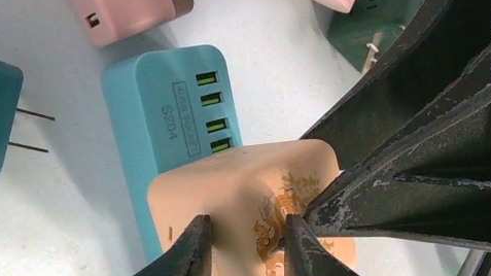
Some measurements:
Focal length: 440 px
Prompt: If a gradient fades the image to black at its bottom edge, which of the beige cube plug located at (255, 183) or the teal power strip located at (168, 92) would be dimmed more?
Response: The beige cube plug.

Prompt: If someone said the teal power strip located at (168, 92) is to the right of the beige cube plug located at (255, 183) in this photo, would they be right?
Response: No.

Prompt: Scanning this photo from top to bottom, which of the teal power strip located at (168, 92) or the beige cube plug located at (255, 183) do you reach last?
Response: The beige cube plug.

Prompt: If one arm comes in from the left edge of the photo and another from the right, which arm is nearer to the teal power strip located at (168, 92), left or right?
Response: Left.

